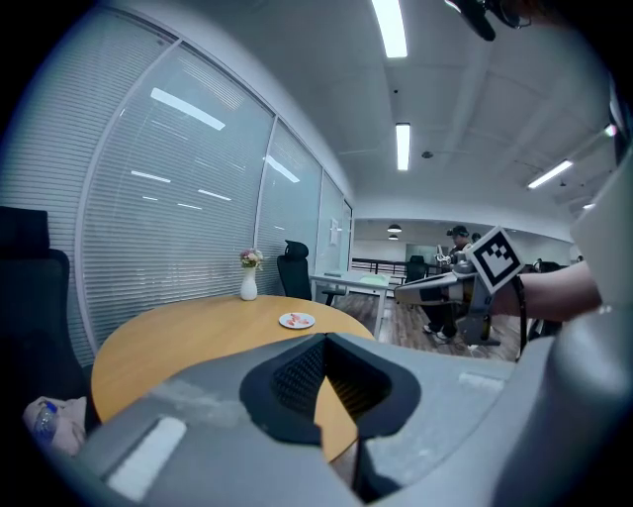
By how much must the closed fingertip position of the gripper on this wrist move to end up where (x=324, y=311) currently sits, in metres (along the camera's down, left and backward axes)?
(0.243, -0.022, -0.647)

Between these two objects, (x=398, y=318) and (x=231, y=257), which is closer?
(x=231, y=257)

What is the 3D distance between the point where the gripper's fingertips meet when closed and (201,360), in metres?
0.428

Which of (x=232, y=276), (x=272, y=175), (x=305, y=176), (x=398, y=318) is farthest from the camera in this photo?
(x=398, y=318)

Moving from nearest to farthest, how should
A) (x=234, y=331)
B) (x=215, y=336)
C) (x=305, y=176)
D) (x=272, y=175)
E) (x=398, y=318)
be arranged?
1. (x=215, y=336)
2. (x=234, y=331)
3. (x=272, y=175)
4. (x=305, y=176)
5. (x=398, y=318)

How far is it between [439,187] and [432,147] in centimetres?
127.1

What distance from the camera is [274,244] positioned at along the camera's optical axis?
135.4 centimetres

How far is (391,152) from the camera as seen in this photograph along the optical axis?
2581mm

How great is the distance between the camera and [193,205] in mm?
694

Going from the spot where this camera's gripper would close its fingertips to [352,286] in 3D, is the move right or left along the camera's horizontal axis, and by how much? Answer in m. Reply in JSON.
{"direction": "right", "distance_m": 0.383}

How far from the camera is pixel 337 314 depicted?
72.8 centimetres

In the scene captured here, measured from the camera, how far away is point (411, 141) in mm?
2143

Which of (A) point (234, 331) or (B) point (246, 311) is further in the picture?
(B) point (246, 311)

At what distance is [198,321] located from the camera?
1.565 feet

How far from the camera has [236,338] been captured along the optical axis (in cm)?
42.9

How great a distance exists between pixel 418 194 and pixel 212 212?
4.206 m

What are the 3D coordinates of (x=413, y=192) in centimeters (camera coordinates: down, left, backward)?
(-160.1, -241.5, -327.2)

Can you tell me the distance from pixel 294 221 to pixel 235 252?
0.774 m

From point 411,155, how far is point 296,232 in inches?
123.10

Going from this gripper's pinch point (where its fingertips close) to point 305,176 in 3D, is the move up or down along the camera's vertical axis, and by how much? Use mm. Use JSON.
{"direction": "up", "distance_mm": 1034}

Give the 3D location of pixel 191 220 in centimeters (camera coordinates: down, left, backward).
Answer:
(-20.2, 73.8, -69.6)

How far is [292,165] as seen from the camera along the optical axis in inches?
58.45

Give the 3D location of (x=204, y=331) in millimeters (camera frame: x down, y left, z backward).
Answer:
(272, 411, -421)

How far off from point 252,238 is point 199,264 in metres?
0.459

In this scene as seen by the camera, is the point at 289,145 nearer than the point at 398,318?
Yes

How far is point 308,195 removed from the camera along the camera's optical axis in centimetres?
182.1

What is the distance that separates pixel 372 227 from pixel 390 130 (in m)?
2.753
